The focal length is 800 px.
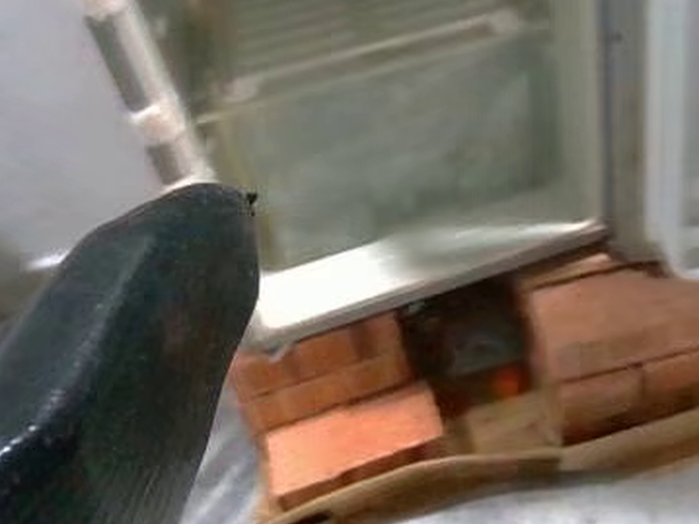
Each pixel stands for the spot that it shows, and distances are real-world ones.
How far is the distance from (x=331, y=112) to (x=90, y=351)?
0.795m

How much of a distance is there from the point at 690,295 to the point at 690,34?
0.362 m

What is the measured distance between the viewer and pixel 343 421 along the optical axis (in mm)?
1009

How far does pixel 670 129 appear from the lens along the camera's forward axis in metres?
0.672

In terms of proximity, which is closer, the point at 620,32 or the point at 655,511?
the point at 620,32

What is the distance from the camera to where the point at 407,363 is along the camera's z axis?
1.007 meters

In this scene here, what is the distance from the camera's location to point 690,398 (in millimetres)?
930

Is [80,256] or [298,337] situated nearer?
[80,256]

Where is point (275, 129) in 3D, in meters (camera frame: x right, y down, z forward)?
(-0.077, -0.140, 0.842)

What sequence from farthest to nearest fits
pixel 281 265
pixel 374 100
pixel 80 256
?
pixel 281 265
pixel 374 100
pixel 80 256

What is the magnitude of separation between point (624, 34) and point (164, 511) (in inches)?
28.00

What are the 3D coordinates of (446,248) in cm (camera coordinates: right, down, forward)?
(11.4, -1.6, 92.4)

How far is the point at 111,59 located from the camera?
65.0 cm

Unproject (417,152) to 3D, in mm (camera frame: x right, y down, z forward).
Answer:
(78, -125, 900)

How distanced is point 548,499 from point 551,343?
0.690 ft

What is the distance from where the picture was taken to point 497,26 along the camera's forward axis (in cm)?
80.7

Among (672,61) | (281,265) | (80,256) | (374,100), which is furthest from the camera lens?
(281,265)

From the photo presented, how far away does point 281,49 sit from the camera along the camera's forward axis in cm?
83.6

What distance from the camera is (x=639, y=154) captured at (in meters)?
0.770

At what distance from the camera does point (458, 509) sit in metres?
0.967

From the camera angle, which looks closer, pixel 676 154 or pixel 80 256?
pixel 80 256

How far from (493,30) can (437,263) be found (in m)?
0.271
